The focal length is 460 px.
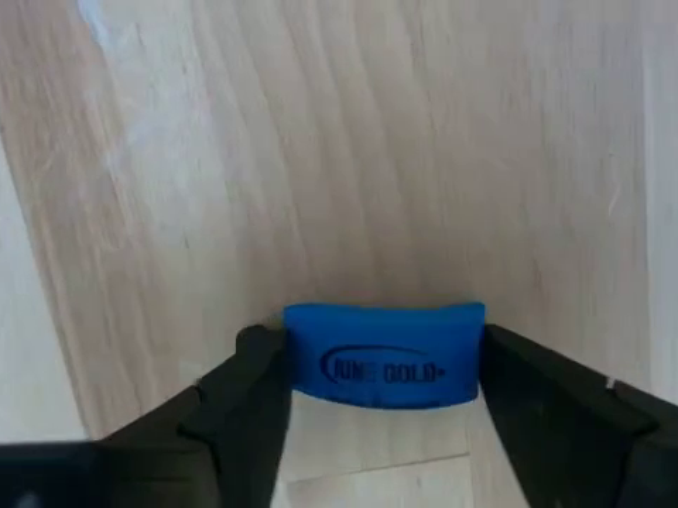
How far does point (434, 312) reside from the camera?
0.304ft

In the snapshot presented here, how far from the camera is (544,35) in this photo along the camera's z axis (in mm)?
89

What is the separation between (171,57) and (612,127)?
89 mm

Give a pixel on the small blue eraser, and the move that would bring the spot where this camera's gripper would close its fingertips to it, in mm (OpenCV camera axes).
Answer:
[382, 354], offset (-2, 0, -19)

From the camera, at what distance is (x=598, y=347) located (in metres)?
0.100

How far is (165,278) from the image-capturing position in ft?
0.317

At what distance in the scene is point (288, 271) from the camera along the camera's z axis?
0.097 m

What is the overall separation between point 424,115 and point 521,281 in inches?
1.60

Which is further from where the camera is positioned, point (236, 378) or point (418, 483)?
point (418, 483)

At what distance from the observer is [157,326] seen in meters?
0.099

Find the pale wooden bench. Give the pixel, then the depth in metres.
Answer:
(308, 155), 0.092 metres

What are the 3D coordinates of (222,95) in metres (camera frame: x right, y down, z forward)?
(-0.023, -0.031, 0.090)

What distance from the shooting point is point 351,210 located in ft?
0.310

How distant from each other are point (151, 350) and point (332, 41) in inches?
2.94

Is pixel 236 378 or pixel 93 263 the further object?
pixel 93 263

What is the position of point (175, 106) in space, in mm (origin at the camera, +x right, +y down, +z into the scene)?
(-32, -29, 91)

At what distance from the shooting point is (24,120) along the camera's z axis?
0.091 m
